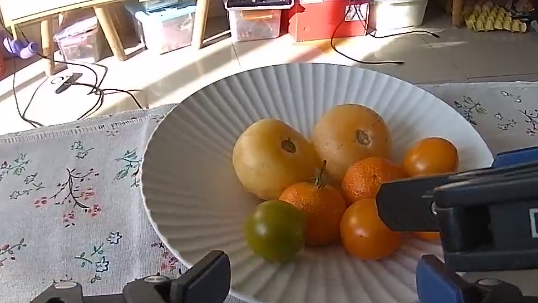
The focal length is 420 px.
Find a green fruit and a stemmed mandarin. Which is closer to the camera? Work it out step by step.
Green fruit: at (275, 231), depth ~ 18.4 cm
Stemmed mandarin: at (313, 210), depth ~ 20.4 cm
Compare the depths: 18.4 < 20.4
Answer: green fruit
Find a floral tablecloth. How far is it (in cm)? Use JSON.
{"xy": [29, 208], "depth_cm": 22.3}
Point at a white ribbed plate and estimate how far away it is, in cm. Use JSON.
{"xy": [202, 141], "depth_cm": 25.2}
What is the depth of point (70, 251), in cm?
20.4
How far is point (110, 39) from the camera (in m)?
0.97
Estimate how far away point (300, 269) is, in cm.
19.2
